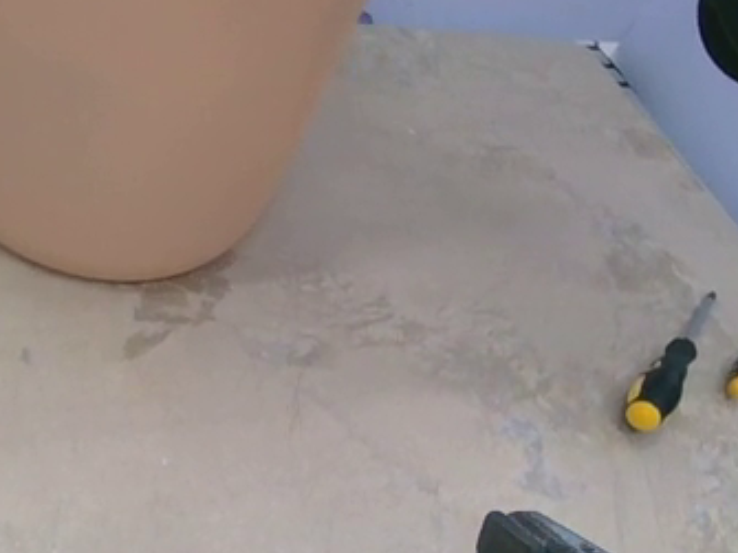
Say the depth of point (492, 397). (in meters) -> approximately 0.592 meters
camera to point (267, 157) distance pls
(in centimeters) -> approximately 50.9 centimeters
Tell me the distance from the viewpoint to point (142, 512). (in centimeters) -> approximately 43.9 centimeters
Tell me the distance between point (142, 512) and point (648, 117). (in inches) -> approximately 26.5 inches
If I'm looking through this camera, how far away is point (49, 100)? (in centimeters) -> approximately 43.5 centimeters
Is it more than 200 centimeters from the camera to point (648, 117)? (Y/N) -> N
